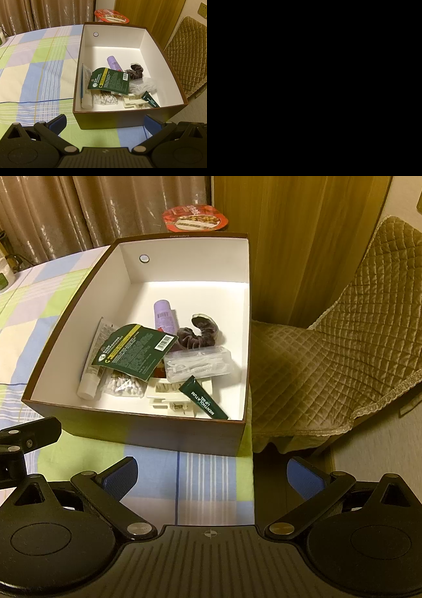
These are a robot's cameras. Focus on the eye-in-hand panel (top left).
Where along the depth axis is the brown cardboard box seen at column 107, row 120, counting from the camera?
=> That's 22.9 centimetres.
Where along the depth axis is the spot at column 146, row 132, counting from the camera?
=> That's 28.7 centimetres.
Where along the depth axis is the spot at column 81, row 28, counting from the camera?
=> That's 57.2 centimetres.
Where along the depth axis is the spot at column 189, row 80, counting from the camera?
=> That's 57.1 centimetres.
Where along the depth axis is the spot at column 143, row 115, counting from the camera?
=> That's 22.4 centimetres.
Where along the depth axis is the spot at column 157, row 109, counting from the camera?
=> That's 20.4 centimetres.
